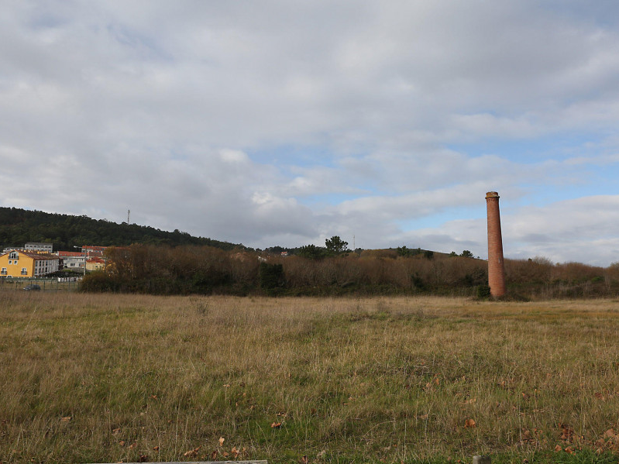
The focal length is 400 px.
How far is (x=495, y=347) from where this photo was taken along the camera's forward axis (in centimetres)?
1018

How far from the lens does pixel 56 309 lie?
18.0 metres

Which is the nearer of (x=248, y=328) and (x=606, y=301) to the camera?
(x=248, y=328)

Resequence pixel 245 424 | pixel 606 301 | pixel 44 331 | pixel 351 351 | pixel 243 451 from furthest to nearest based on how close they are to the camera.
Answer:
pixel 606 301 > pixel 44 331 > pixel 351 351 > pixel 245 424 > pixel 243 451

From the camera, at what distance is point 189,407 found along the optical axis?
6036 millimetres

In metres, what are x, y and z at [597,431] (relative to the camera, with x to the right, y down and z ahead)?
(3.61, 2.50, 5.07)

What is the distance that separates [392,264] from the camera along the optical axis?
5126cm

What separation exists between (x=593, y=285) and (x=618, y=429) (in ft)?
143

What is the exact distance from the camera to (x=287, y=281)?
46197mm

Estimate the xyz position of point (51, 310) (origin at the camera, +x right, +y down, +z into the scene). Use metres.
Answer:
(-11.34, 3.46, 17.62)

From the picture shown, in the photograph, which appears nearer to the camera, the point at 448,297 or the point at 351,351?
the point at 351,351

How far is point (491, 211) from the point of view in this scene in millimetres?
33419

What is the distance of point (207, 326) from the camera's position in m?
13.2

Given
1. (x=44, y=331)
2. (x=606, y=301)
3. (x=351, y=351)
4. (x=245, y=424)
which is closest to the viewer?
(x=245, y=424)

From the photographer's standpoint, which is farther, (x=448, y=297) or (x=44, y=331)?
(x=448, y=297)

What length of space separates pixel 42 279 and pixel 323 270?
42.5m

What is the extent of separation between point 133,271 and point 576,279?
5086 cm

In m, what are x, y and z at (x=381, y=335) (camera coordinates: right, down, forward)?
(2.13, 3.09, 11.94)

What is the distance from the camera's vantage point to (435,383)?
7.22m

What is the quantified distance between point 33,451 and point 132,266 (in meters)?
40.8

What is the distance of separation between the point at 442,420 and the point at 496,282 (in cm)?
3129

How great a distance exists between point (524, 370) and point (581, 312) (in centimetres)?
1650

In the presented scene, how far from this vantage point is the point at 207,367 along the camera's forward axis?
26.4 ft
